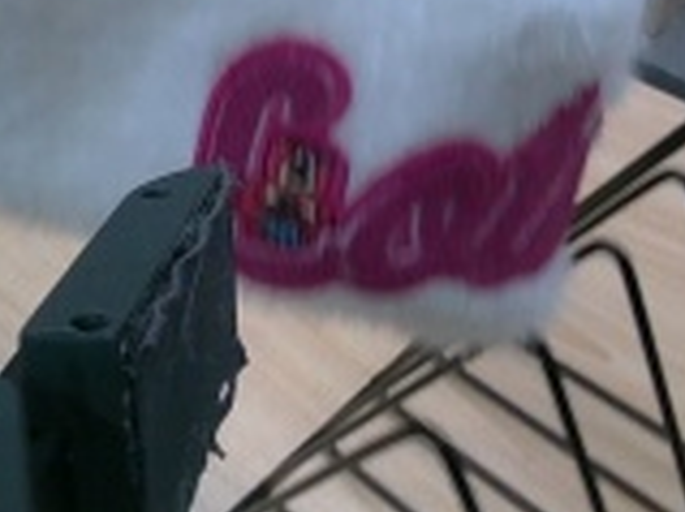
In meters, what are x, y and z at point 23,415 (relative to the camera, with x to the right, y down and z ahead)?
(-0.024, 0.012, 0.073)

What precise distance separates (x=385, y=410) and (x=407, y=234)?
228 millimetres

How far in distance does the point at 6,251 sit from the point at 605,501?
0.29m

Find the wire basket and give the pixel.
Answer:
(523, 479)

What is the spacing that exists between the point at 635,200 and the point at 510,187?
32.5 centimetres

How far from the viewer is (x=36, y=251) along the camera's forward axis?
0.45m

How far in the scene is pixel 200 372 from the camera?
0.293 ft

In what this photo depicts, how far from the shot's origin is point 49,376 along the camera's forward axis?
7.2 centimetres

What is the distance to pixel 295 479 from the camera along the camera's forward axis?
1.194ft

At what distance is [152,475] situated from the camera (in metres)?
0.08

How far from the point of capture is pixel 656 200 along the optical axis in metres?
0.47

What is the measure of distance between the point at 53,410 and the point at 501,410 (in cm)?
32.4

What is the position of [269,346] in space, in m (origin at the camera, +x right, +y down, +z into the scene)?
(-0.030, 0.038, 0.407)

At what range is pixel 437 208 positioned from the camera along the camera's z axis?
16.0 centimetres

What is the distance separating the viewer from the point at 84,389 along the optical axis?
0.238ft
